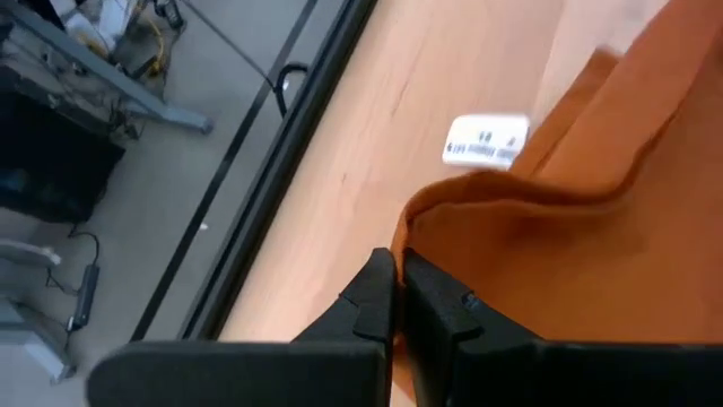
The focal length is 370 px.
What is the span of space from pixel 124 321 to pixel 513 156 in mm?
1695

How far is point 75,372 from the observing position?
1423 millimetres

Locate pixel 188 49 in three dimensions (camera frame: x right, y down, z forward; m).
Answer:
(-1.013, -0.905, 2.081)

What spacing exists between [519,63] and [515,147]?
0.066 m

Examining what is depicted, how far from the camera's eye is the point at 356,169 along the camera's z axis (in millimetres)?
269

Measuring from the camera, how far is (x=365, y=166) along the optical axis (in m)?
0.266

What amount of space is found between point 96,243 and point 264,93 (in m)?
1.075

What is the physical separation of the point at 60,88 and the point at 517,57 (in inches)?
95.09

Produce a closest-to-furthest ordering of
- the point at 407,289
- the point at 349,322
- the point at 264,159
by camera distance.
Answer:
1. the point at 349,322
2. the point at 407,289
3. the point at 264,159

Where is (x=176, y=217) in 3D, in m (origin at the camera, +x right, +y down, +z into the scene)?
(-0.811, 0.045, 1.572)

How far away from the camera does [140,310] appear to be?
1449 mm

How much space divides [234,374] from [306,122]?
0.268m

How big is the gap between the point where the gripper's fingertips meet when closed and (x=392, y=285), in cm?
2.9

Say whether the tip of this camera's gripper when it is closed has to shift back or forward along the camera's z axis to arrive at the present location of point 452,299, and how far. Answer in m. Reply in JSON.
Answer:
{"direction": "back", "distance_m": 0.036}

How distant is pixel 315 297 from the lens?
9.48 inches

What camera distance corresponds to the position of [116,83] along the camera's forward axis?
1.609 m

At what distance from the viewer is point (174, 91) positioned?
1967 millimetres

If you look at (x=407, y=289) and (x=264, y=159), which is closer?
(x=407, y=289)

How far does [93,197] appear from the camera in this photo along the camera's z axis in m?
1.829

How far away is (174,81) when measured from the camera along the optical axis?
6.567 ft

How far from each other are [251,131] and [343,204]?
1466 mm

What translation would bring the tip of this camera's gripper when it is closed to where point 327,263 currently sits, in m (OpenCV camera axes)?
(-0.035, 0.019, 0.138)

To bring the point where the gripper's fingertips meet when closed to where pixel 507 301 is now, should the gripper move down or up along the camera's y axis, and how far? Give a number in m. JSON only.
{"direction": "down", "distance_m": 0.025}

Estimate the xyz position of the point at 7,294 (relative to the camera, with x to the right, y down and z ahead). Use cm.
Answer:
(-179.3, 43.8, 182.0)

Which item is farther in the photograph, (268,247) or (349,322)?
(268,247)

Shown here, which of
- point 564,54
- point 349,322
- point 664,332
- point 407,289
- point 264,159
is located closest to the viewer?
point 349,322

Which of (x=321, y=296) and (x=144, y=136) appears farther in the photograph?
(x=144, y=136)
